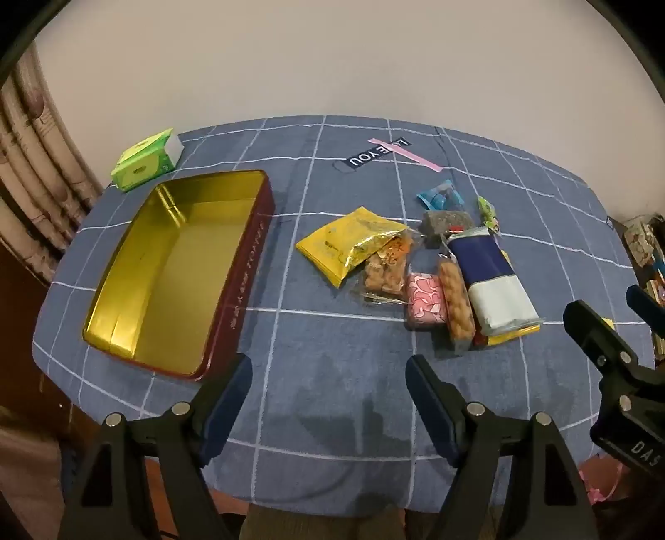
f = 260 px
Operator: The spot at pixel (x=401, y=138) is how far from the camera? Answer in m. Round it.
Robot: Somewhere near 0.40 m.
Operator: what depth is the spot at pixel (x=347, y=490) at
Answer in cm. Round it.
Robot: Roughly 14 cm from the viewpoint.
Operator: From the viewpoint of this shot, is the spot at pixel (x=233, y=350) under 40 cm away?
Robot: yes
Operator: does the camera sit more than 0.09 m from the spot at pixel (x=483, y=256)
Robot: yes
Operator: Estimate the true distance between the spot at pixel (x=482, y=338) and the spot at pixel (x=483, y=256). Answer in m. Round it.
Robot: It's about 0.08 m.
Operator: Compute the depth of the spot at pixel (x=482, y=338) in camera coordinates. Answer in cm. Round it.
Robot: Somewhere near 19 cm.
